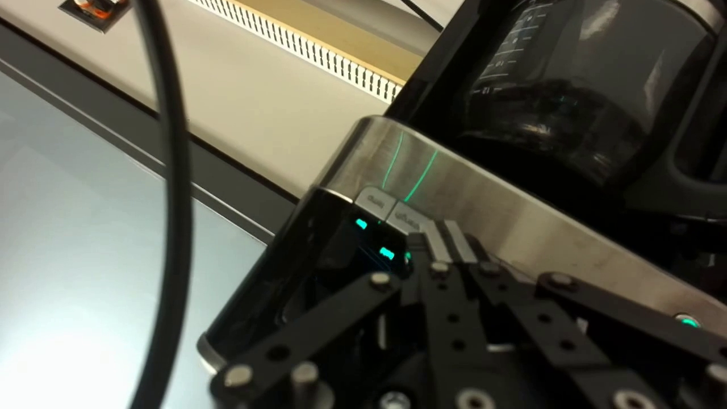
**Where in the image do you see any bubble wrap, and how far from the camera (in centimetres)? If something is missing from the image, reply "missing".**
missing

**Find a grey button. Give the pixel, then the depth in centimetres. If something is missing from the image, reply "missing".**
(x=406, y=218), 18.0 cm

